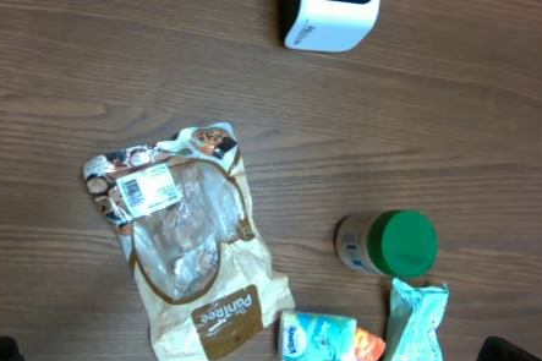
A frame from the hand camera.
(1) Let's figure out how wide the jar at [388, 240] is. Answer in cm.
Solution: 6.0 cm.
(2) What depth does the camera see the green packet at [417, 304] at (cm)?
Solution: 43.4 cm.
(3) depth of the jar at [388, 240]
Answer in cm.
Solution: 37.4 cm.
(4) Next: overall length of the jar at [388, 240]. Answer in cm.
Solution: 10.0 cm.
